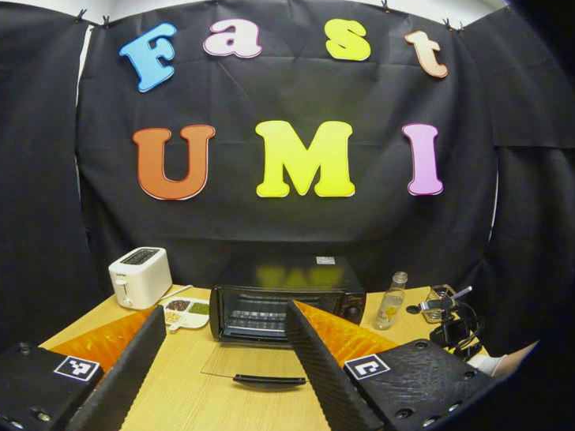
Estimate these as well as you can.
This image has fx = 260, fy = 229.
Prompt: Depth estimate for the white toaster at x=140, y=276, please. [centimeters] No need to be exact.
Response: 56 cm

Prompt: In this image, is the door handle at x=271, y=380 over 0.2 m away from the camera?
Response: yes

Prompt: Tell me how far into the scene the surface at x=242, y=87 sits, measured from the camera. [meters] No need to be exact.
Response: 0.76 m

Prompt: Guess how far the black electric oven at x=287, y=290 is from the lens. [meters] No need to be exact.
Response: 0.49 m

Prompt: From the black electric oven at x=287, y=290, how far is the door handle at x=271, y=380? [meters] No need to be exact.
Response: 0.21 m

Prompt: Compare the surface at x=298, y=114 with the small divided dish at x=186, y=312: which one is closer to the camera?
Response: the small divided dish at x=186, y=312

